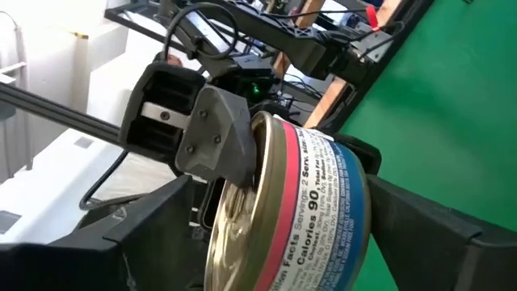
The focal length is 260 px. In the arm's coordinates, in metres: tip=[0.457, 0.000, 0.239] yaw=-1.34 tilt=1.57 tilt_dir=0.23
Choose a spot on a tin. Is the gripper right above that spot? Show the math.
Tin: pixel (315, 211)
Spot straight below the gripper: (282, 189)
Offset right in the picture ≈ 0.008 m
Offset up in the picture ≈ -0.023 m
Picture right, in the arm's axes = (cos(yaw), sin(yaw)) = (cos(-1.34), sin(-1.34)) = (0.229, -0.973)
Picture up, in the arm's axes = (-sin(yaw), cos(yaw)) = (0.973, 0.229)
Move = offset right * picture right + offset up * picture up = 0.008 * (0.229, -0.973) + (-0.023) * (0.973, 0.229) = (-0.021, -0.013) m
Target = tip + move = (0.457, 0.000) + (-0.021, -0.013) = (0.436, -0.013) m
Distance to move = sqrt((-0.021)^2 + (-0.013)^2) = 0.025 m
Lined up (within 0.02 m)? 0.025 >= 0.02, so no
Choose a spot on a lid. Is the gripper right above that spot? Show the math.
Lid: pixel (243, 198)
Spot straight below the gripper: (282, 189)
Offset right in the picture ≈ -0.011 m
Offset up in the picture ≈ 0.000 m
Picture right, in the arm's axes = (cos(yaw), sin(yaw)) = (cos(-1.34), sin(-1.34)) = (0.229, -0.973)
Picture up, in the arm's axes = (-sin(yaw), cos(yaw)) = (0.973, 0.229)
Move = offset right * picture right + offset up * picture up = -0.011 * (0.229, -0.973) + 0.000 * (0.973, 0.229) = (-0.003, 0.011) m
Target = tip + move = (0.457, 0.000) + (-0.003, 0.011) = (0.454, 0.011) m
Distance to move = sqrt((-0.003)^2 + 0.011^2) = 0.011 m
Lined up (within 0.02 m)? 0.011 < 0.02, so yes
